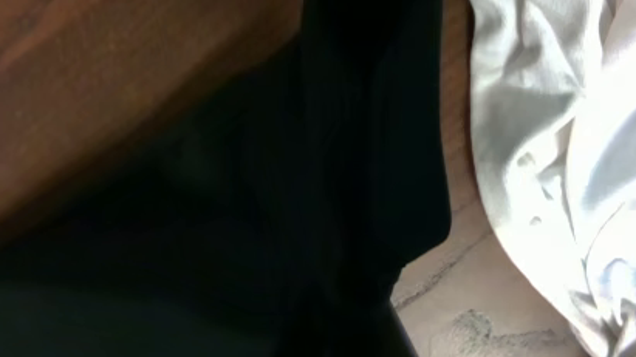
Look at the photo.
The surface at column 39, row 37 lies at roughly 19.5cm from the camera.
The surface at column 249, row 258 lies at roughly 20.5cm from the camera.
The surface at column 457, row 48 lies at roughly 18.0cm from the camera.
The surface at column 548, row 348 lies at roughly 19.9cm from the camera.
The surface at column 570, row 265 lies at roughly 18.1cm from the camera.
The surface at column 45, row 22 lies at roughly 19.4cm from the camera.
